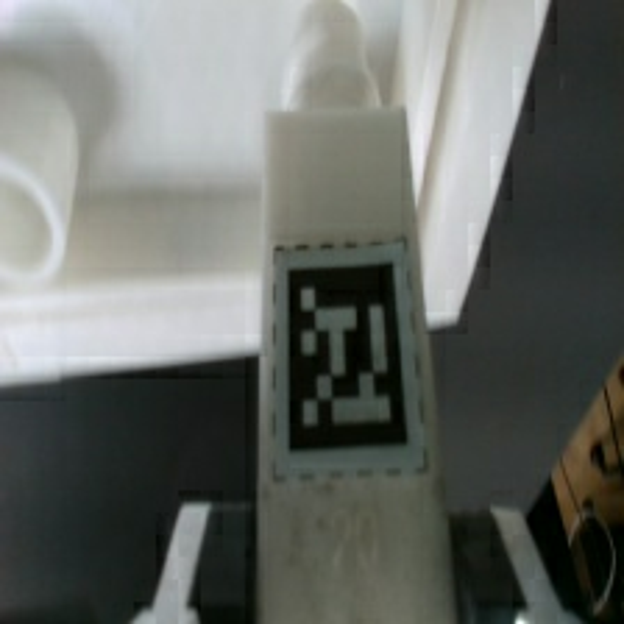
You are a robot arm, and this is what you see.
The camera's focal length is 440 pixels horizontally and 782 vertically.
Where along the depth axis is the surface at 121,165, counting from the camera? Round it. -> 7 in
Based on this photo, what's the distance between the surface at 544,207 and the surface at 121,530? Round it. -> 12 in
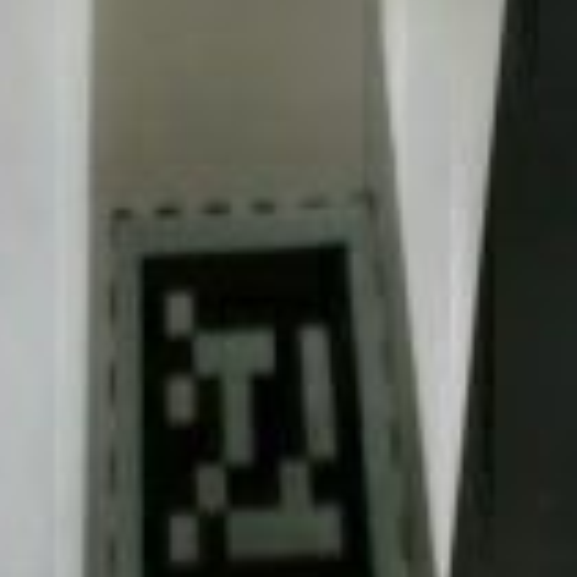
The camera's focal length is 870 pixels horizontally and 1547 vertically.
Where along the depth axis is the surface at 519,200, counting from the camera? Round it. -> 8 in
Based on this photo, what's the distance between the surface at 63,96 and the surface at 458,425? Round it. -> 4 in
